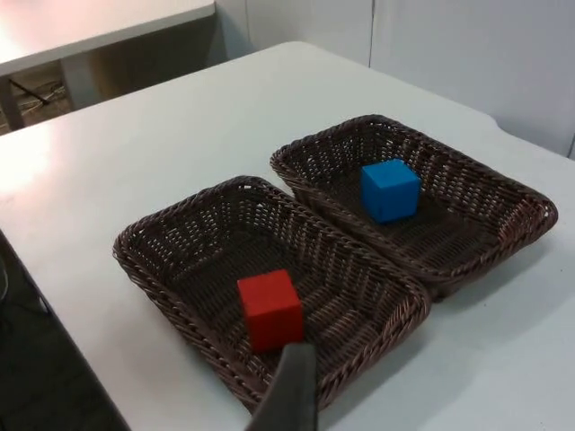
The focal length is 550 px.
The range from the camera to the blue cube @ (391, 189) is 613 mm.
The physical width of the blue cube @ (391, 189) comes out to 70 mm.
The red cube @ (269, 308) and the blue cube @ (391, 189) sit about 218 mm from each other.
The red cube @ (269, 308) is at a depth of 481 mm.
